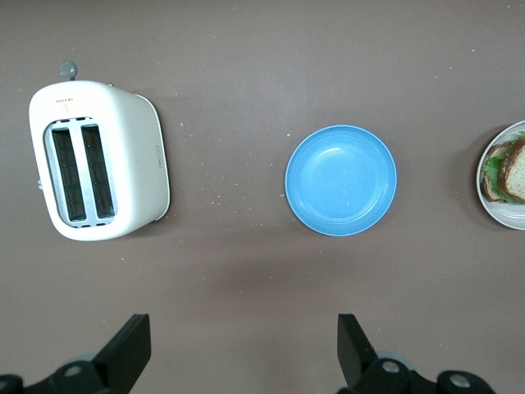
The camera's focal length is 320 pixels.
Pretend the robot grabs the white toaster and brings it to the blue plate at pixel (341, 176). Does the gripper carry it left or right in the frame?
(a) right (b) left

(a) right

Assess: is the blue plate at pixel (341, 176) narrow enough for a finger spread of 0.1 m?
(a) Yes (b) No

(b) No

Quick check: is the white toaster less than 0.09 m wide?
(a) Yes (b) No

(b) No

